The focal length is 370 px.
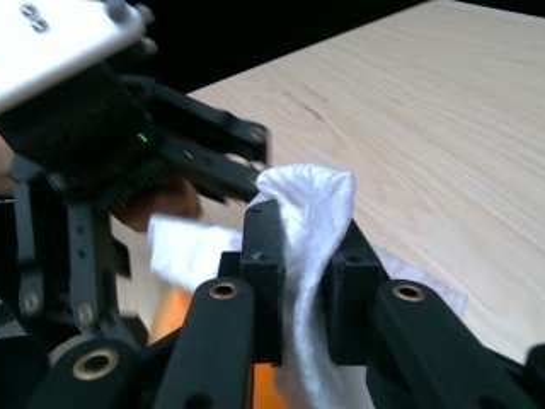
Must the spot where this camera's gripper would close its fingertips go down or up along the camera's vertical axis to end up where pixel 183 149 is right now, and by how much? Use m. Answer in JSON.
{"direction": "up", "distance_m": 0.030}

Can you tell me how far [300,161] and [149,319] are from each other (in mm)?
198

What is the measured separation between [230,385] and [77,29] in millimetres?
118

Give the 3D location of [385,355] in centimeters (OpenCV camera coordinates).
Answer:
(2.1, 2.8, 6.9)

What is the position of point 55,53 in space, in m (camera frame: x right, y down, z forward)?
(-0.068, -0.047, 0.113)

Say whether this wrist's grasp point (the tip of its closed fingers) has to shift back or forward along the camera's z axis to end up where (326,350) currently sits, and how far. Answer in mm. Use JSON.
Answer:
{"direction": "back", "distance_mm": 29}

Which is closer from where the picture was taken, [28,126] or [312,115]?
[28,126]

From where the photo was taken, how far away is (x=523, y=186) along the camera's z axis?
11.25 inches

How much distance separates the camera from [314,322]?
8.3 centimetres

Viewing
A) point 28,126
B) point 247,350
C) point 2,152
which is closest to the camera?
point 247,350

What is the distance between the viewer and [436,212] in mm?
283

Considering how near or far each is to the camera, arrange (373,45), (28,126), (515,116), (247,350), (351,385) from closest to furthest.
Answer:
1. (247,350)
2. (351,385)
3. (28,126)
4. (515,116)
5. (373,45)

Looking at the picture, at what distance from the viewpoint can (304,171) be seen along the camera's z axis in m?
0.11

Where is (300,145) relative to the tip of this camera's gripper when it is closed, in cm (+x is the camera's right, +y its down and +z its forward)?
(2.5, -6.7, 27.0)

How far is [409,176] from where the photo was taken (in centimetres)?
31.8

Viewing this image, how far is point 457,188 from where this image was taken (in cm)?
29.8

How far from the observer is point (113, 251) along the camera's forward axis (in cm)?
15.1

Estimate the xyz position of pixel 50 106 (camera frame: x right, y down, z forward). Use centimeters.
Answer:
(-7.9, -3.5, 12.7)

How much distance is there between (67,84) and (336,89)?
375 millimetres

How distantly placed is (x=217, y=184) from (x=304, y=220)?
67 millimetres

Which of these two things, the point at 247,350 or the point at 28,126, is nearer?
the point at 247,350

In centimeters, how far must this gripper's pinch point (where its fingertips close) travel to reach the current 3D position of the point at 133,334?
7.4

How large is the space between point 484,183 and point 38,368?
40.8 cm

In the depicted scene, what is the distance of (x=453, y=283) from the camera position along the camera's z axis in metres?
0.24

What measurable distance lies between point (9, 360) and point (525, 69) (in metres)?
0.59

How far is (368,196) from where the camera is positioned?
309 mm

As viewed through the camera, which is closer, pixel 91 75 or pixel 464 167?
pixel 91 75
